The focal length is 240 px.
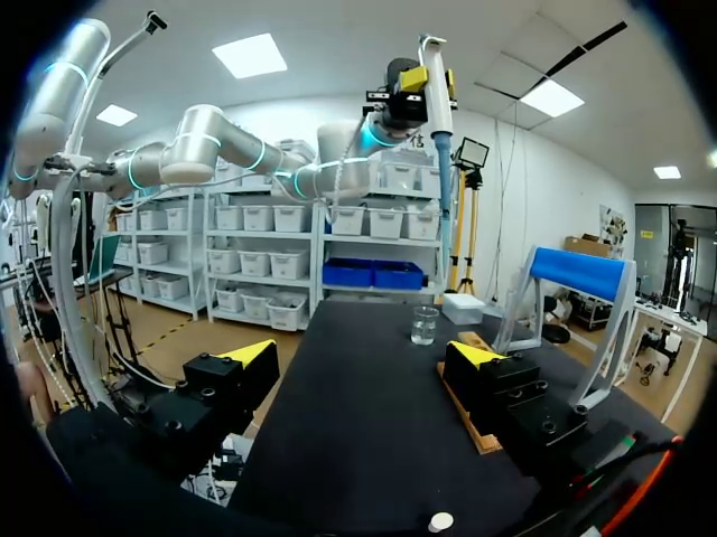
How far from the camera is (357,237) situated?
194.7 centimetres

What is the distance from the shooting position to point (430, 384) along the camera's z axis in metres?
0.388

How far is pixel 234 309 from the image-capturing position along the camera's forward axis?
2115mm

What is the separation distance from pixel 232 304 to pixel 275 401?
7.082 ft

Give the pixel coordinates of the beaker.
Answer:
[425, 324]

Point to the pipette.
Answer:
(434,62)

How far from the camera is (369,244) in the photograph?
98.64 inches

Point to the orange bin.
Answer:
(644, 487)

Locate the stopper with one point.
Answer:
(439, 521)

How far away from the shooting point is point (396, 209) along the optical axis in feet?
6.625

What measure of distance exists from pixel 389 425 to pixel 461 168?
1.929m

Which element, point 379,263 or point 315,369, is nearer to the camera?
point 315,369

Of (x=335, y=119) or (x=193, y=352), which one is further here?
(x=335, y=119)

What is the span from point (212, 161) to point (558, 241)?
376.6cm

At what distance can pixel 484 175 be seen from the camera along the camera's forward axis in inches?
94.32

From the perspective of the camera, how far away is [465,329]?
25.15 inches

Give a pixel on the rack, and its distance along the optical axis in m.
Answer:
[486, 443], 0.210 m

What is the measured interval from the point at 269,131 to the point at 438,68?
279.7 centimetres

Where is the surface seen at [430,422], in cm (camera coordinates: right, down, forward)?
(10.2, 24.5, 28.8)

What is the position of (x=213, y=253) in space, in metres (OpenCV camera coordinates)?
(-1.452, -0.077, 1.962)

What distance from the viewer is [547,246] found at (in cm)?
252.6

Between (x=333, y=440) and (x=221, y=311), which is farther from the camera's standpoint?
(x=221, y=311)
